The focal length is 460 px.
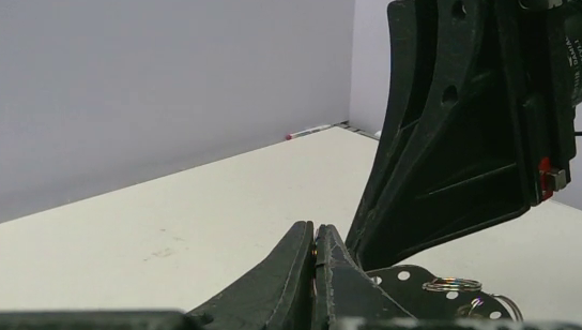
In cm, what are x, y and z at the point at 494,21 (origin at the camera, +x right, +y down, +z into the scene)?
(7.6, -5.3, 16.8)

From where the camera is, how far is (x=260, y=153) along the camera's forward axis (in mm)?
875

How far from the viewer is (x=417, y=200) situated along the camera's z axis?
187mm

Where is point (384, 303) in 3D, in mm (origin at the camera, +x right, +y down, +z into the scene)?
(17, 25, 82)

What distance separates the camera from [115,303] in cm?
50.1

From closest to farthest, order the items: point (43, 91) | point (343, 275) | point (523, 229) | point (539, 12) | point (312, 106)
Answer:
point (343, 275) → point (539, 12) → point (523, 229) → point (43, 91) → point (312, 106)

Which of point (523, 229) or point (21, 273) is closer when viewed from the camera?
point (21, 273)

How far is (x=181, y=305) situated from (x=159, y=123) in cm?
38.6

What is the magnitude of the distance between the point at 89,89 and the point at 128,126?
0.278 feet

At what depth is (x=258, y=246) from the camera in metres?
0.590

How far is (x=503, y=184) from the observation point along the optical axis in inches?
7.62

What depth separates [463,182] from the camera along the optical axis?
0.190 metres

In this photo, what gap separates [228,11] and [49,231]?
0.439 meters

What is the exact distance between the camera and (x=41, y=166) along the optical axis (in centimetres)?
69.7

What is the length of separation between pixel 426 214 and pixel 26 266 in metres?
0.525

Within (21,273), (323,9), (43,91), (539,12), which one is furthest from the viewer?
(323,9)

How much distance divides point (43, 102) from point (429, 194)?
632mm

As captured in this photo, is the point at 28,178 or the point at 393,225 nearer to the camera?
the point at 393,225

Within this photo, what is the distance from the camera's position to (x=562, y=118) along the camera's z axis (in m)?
0.182

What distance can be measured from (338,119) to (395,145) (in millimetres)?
879

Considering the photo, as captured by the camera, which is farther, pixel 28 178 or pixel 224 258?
pixel 28 178

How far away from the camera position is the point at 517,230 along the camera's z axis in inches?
24.03

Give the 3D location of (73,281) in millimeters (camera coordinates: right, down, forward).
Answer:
(-240, 129, 530)
